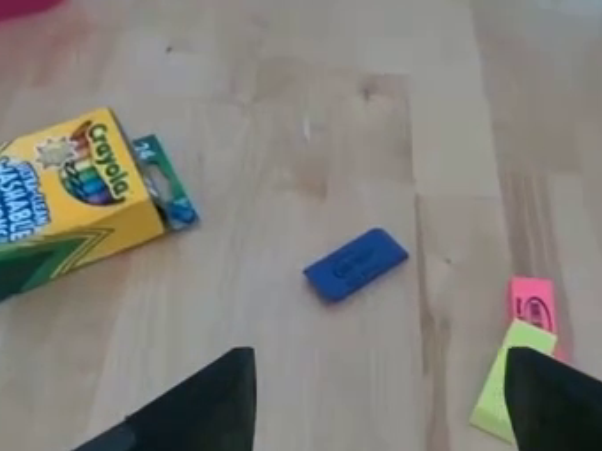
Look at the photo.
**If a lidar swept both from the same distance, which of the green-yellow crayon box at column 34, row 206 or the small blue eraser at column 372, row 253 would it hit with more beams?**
the green-yellow crayon box

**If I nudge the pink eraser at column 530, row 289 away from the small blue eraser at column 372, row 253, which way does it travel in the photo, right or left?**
right

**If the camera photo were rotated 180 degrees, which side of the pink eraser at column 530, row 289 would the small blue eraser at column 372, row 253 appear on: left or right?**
right

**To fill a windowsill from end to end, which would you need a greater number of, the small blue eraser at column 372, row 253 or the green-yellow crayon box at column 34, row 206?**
the small blue eraser

